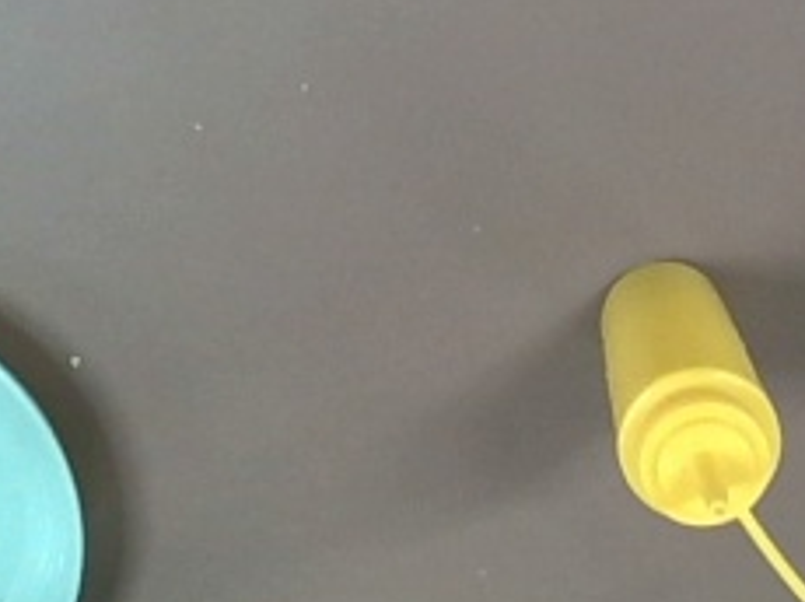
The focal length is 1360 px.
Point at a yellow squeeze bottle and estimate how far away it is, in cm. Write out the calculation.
Position in the image: (698, 428)
Opposite edges: (646, 500), (779, 447)
Size in the image = √((779 − 646)² + (500 − 447)²) = 143 px
Real size ≈ 4.2 cm
Depth = focal length × real size ÷ size in the image = 1360 × 4.2 ÷ 143 = 39.9 cm
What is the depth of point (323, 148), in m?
0.51
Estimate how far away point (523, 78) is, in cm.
50.9
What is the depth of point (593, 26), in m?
0.51
